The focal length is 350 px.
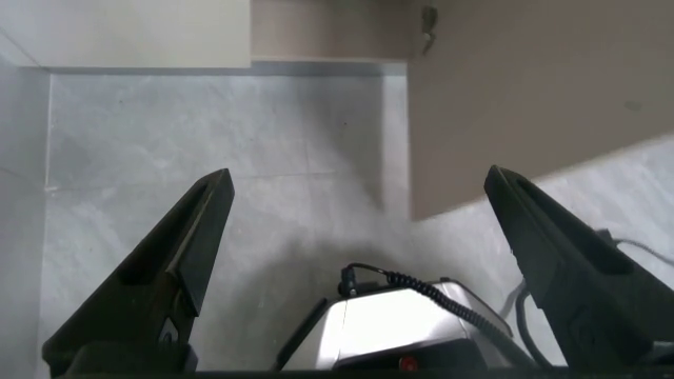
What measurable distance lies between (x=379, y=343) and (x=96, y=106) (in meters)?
0.817

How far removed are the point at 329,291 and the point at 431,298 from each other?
30.0 centimetres

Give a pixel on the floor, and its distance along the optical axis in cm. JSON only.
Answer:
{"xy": [262, 137], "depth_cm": 87.5}

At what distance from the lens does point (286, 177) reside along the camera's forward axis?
34.11 inches

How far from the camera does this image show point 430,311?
585 mm

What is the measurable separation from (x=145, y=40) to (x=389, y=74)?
2.023 ft

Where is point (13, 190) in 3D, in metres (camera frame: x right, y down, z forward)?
(-0.626, -0.003, 0.644)

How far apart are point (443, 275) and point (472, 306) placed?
0.969 feet

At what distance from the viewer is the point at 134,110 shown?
0.813 meters

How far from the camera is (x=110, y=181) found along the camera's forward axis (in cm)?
76.8

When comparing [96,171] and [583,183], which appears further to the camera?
[583,183]

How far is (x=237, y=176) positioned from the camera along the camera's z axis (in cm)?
82.0

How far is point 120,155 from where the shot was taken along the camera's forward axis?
2.572 feet

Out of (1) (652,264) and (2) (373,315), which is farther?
(1) (652,264)

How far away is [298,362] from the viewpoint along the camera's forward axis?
1.754 ft

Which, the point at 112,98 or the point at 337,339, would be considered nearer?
the point at 337,339

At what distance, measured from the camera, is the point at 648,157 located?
115.2 centimetres

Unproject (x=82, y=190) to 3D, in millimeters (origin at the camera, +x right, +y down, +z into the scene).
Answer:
(-571, -4, 750)
